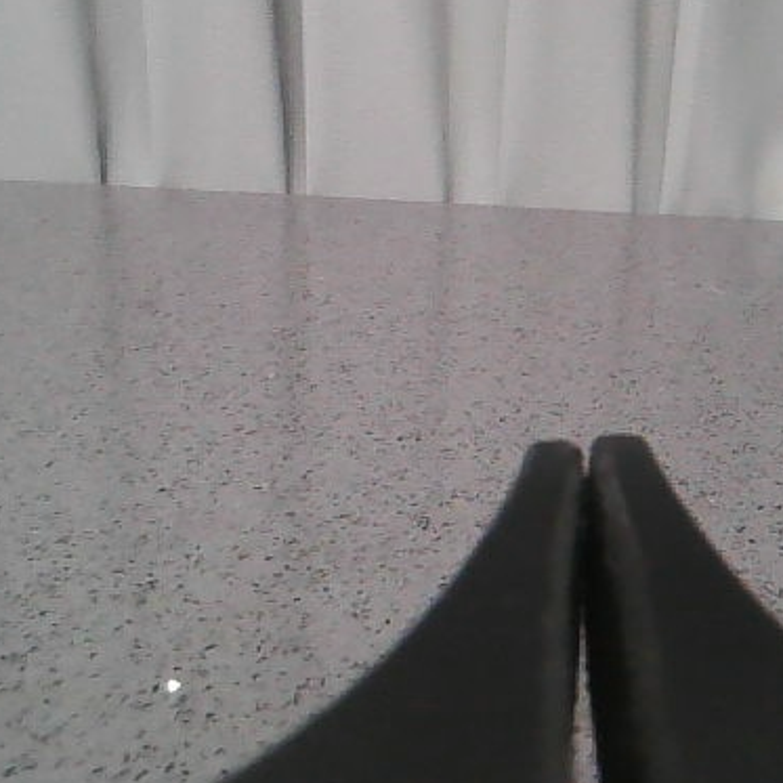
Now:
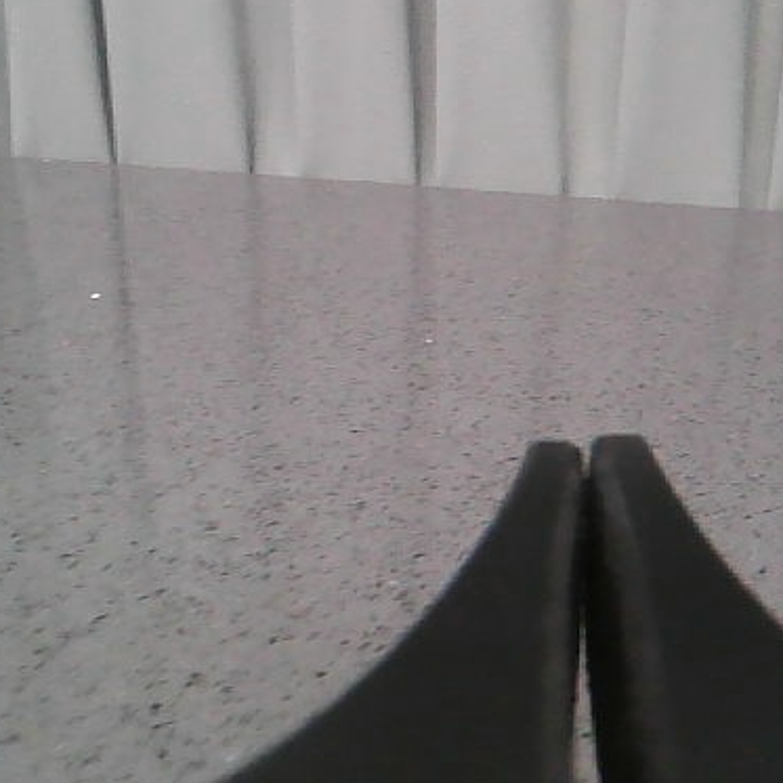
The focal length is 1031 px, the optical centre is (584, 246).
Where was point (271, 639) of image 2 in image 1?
[33, 752]
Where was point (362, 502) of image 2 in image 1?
[170, 571]
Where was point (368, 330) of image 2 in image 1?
[209, 361]
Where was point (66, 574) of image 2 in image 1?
out of view
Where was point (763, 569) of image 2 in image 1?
hidden
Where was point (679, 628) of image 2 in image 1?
on the gripper
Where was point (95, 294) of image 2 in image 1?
out of view
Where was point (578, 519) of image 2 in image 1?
on the gripper
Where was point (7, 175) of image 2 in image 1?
out of view
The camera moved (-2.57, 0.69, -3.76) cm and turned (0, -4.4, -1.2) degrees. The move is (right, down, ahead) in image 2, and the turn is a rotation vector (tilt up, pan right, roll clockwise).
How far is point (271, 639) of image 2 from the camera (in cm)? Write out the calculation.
In image 1: (33, 752)
Lens distortion: small
Without the rotation = (33, 752) rotated by (0, 4.4, 1.2) degrees = (121, 723)
Parallax in x = 121 - 271 = -150 px
Pixels from centre = 121 - 584 = -463 px
Depth = (focal length * move right - pixels from centre * move ahead) / parallax = (1031 * (-2.57) - (-463) * (-3.76)) / (-150) = (-2649.67 - 1740.88) / (-150) = -4390.55 / (-150) = 29.3 cm
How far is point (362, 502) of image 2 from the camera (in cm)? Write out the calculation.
In image 1: (170, 571)
Lens distortion: small
Without the rotation = (170, 571) rotated by (0, 4.4, 1.2) degrees = (253, 554)
Parallax in x = 253 - 362 = -109 px
Pixels from centre = 253 - 584 = -331 px
Depth = (focal length * move right - pixels from centre * move ahead) / parallax = (1031 * (-2.57) - (-331) * (-3.76)) / (-109) = (-2649.67 - 1244.56) / (-109) = -3894.23 / (-109) = 35.7 cm
